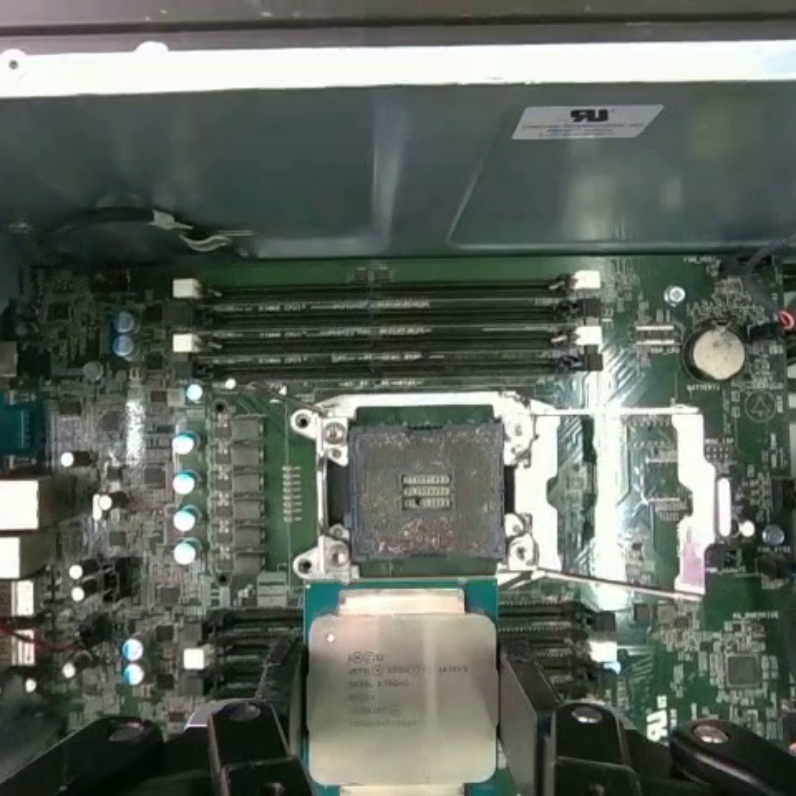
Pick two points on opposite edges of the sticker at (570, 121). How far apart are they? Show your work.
Real span ≈ 3.0 cm
Edges: (519, 121), (650, 121)
Span in pixels = 650 − 519 = 131 px
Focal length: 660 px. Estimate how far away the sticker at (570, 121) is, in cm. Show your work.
Depth = focal length × real span / span in pixels = 660 × 3.0 / 131 = 15.1 cm
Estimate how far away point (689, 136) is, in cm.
15.5
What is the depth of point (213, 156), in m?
0.17
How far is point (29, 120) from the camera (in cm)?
14.1
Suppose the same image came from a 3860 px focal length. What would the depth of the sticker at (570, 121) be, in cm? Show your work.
Depth = focal length × real span / span in pixels = 3860 × 3.0 / 131 = 88.4 cm
